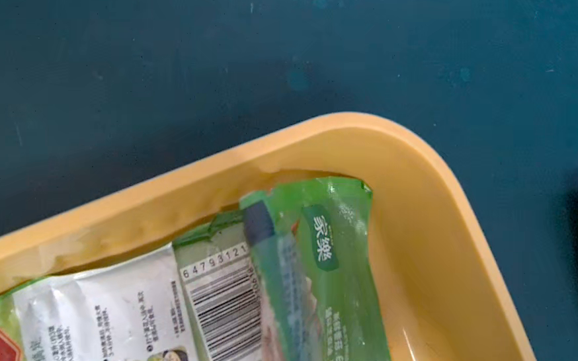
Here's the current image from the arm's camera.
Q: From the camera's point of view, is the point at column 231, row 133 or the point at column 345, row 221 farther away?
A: point at column 231, row 133
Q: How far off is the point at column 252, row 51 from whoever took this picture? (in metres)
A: 0.234
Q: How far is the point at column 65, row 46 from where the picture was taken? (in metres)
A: 0.205
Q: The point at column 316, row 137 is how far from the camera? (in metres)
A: 0.159
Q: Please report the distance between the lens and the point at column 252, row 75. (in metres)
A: 0.231
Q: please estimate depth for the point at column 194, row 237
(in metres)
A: 0.172
